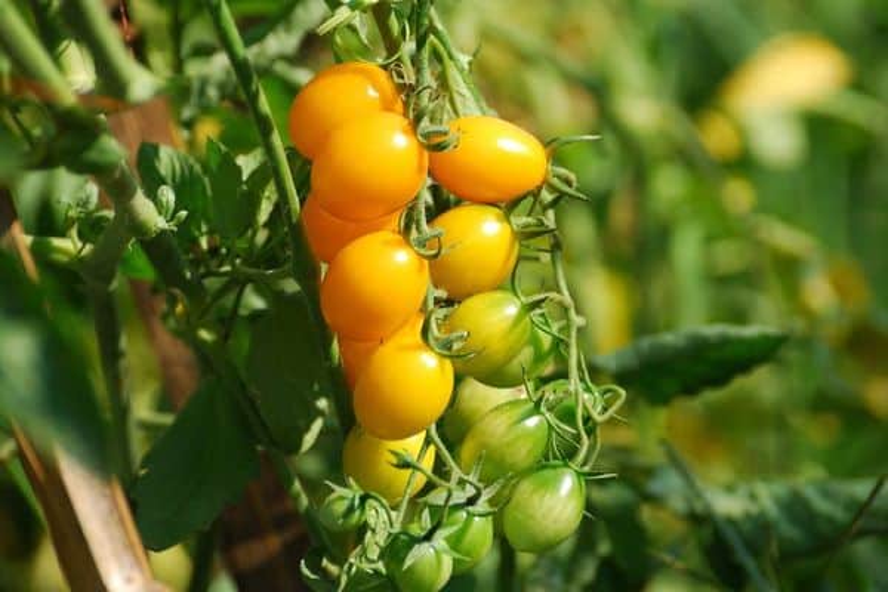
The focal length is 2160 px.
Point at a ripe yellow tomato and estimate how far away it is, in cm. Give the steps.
Location: (490, 160)
Endpoints: (429, 162), (546, 160)
Span in the image = √((546 - 429)² + (162 - 160)²) = 117 px
Physical span ≈ 3.0 cm
Distance = focal length × physical span / span in the image = 2160 × 3.0 / 117 = 55.4 cm
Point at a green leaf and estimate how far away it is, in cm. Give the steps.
Location: (690, 360)
Endpoints: (594, 367), (785, 341)
Span in the image = √((785 - 594)² + (367 - 341)²) = 193 px
Physical span ≈ 6.3 cm
Distance = focal length × physical span / span in the image = 2160 × 6.3 / 193 = 70.5 cm
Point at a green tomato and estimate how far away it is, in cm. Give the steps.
Location: (490, 335)
Endpoints: (487, 384), (493, 290)
Span in the image = √((493 - 487)² + (384 - 290)²) = 94 px
Physical span ≈ 2.4 cm
Distance = focal length × physical span / span in the image = 2160 × 2.4 / 94 = 55.1 cm
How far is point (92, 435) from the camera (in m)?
0.439
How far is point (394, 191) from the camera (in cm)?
53.4
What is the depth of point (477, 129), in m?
0.549
